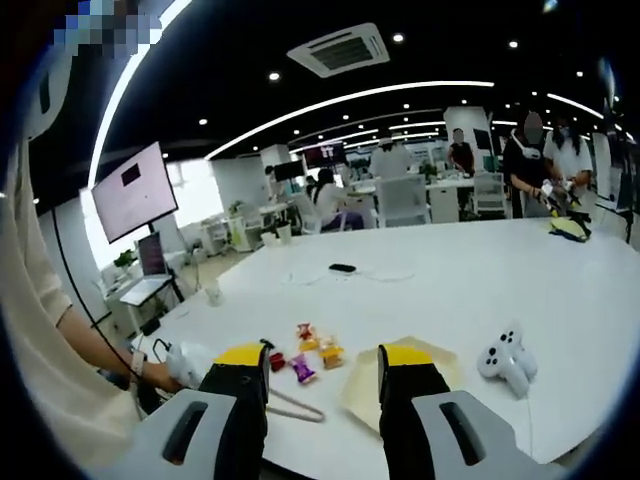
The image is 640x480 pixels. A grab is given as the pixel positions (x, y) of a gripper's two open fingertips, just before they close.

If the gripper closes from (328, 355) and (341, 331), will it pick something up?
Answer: No

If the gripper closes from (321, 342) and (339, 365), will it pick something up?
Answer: Yes

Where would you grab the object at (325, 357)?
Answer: [[322, 366], [337, 340]]

